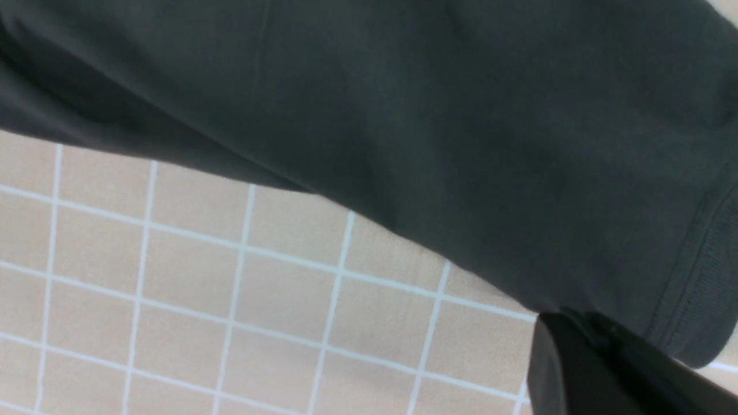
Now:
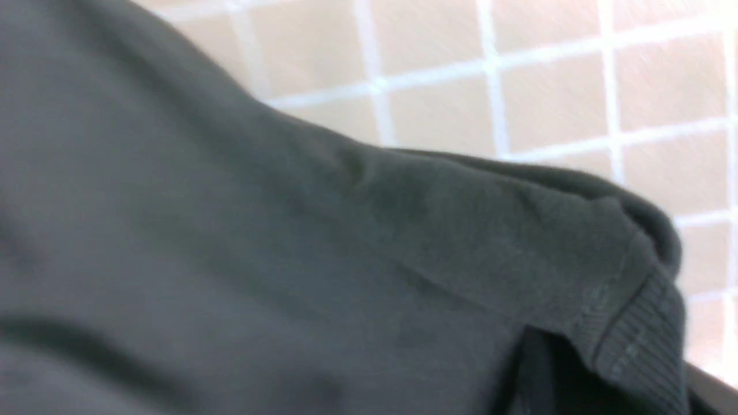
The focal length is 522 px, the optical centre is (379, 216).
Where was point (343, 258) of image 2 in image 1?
out of view
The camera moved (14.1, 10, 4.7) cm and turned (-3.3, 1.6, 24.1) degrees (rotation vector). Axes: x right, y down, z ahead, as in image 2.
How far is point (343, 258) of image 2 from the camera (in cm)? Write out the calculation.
In image 1: out of view, so can't triangulate
Estimated depth ≈ 15.8 cm
